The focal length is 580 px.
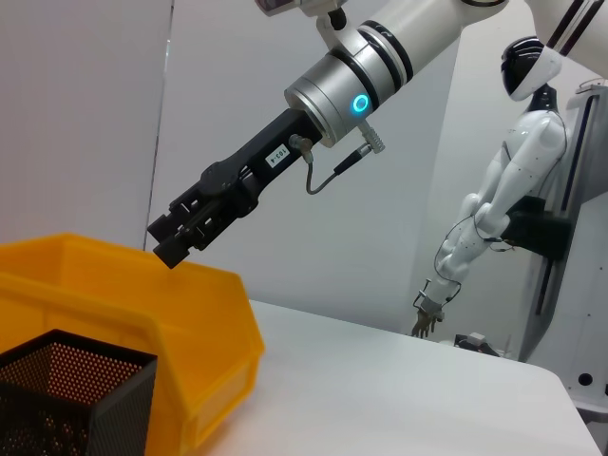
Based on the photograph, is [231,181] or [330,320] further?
[330,320]

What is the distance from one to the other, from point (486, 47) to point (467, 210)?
0.737 meters

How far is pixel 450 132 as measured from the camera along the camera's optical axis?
2.433 metres

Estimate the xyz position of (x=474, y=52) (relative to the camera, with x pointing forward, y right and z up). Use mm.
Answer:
(2393, 723, 729)

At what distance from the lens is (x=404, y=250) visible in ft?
2.704

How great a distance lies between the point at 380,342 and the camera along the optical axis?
2.455ft

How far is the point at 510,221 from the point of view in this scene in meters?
1.892

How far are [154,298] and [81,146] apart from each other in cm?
42.2

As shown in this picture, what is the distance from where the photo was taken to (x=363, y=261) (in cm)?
83.6

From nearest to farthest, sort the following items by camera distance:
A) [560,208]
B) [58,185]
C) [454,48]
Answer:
1. [454,48]
2. [58,185]
3. [560,208]

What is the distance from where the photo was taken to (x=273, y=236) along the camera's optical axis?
850 mm

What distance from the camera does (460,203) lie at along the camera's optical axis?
2.449 m

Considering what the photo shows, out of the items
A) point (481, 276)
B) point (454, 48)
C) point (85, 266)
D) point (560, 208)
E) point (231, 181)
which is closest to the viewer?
point (231, 181)

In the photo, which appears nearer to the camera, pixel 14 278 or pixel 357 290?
pixel 14 278

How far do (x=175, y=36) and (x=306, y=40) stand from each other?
18.8cm

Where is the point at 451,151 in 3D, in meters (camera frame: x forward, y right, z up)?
(2.436, 0.644, 0.331)

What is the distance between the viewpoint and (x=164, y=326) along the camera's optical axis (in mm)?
523

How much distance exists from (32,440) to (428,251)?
7.740 feet

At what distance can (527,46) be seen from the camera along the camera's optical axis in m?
1.972

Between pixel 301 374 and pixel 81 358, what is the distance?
0.988 ft

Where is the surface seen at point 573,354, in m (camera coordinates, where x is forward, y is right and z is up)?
(1.967, 0.926, -0.419)

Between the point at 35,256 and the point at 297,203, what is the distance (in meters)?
0.402

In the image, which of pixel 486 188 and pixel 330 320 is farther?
pixel 486 188
